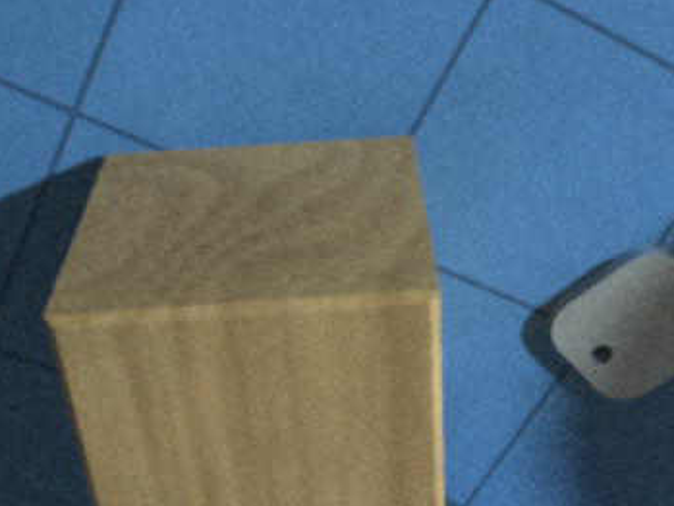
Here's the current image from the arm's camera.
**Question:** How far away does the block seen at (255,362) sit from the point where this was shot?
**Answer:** ~5.0 in.

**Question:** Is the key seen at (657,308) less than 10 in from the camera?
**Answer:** Yes.

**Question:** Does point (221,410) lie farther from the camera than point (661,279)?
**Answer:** No.

